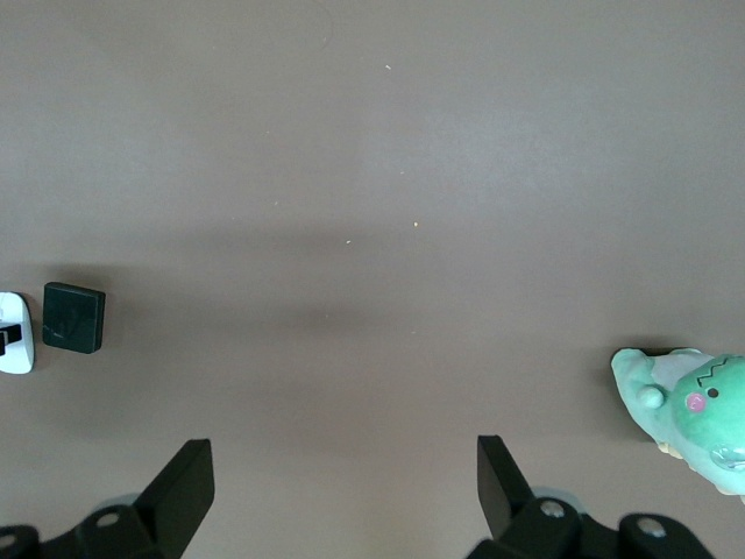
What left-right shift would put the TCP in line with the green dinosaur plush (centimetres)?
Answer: Right by 30.1cm.
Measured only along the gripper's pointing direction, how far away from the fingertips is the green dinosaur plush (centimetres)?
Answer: 24.3cm.
